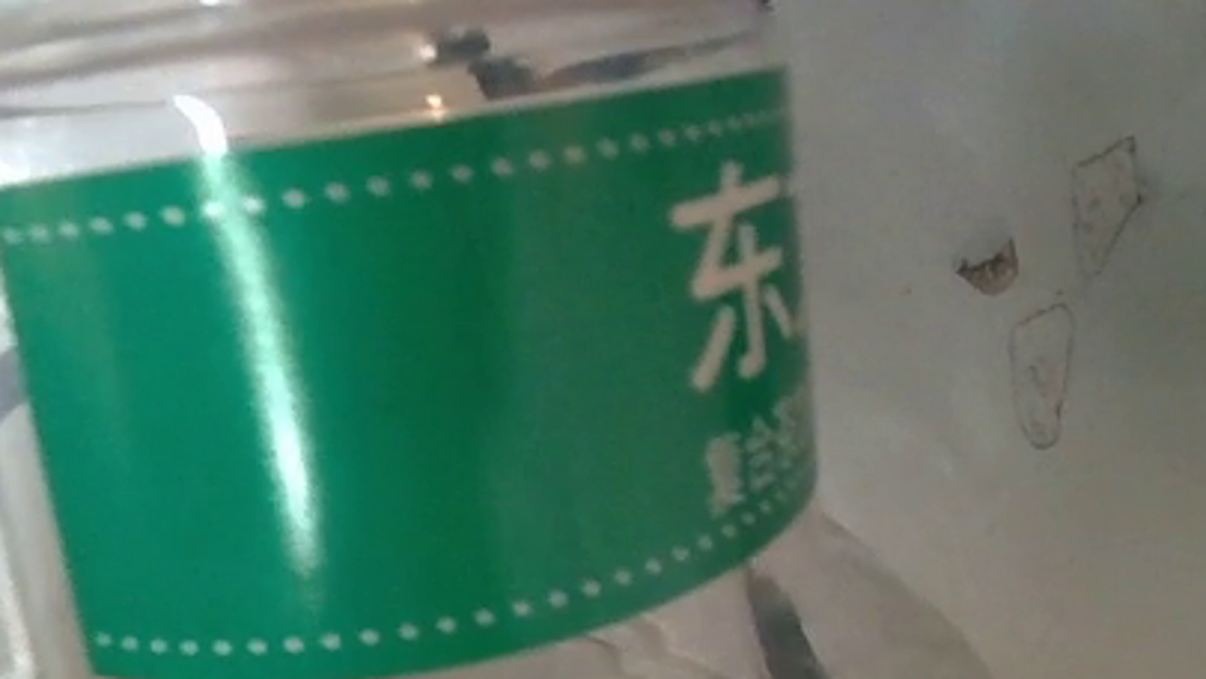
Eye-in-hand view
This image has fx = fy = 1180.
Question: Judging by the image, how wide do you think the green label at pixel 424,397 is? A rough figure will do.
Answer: 0.03 m.

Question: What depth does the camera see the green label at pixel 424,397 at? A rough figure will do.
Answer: 0.06 m.

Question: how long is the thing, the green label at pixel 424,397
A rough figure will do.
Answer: 0.05 m.

